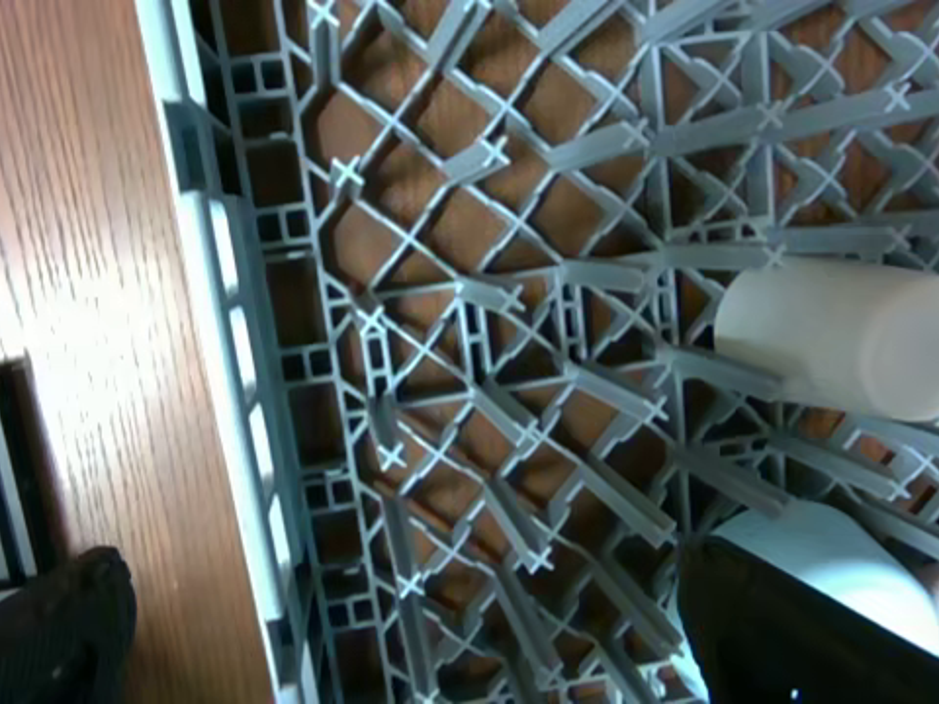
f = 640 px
### How far is the cup beyond where the jaws currently end, along the gripper axis?
14.9 cm

### Relative to the hand, does the cup fall on the left or right?
right

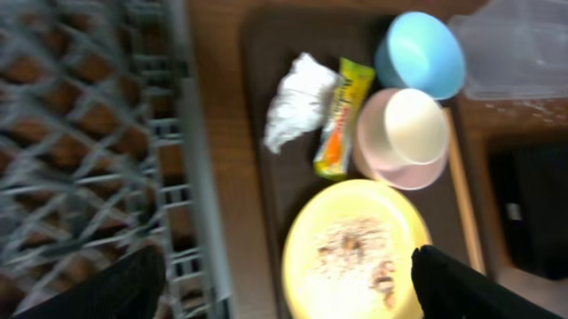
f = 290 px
### How far is the white bowl at <417, 128> beyond where the jaws currently end, along the gripper axis?
21.4 cm

### Relative to the hand, does the yellow plate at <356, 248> fall on the left or right?
right

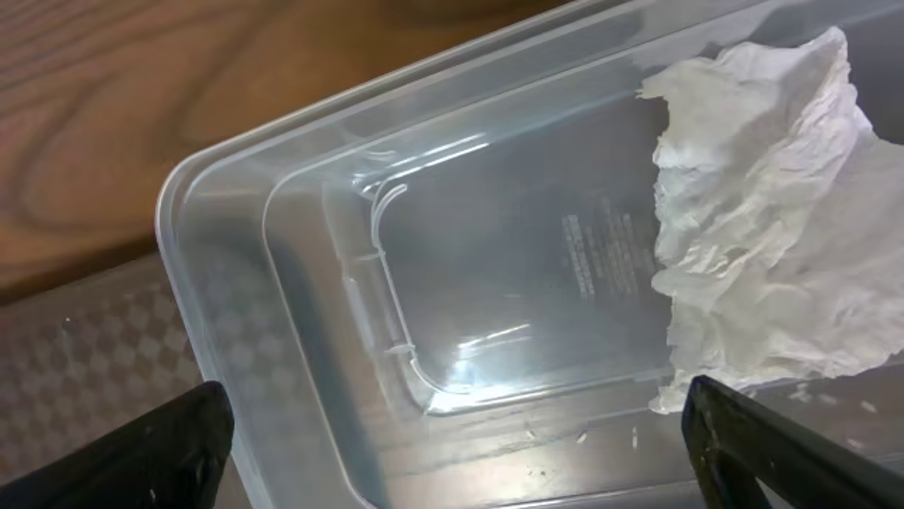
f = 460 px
### How far is the crumpled white napkin at <763, 212> beyond where the jaws currently end, along the gripper axis?
7.2 cm

### Relative to the hand, does the crumpled white napkin at <763, 212> fall on the left or right?
right

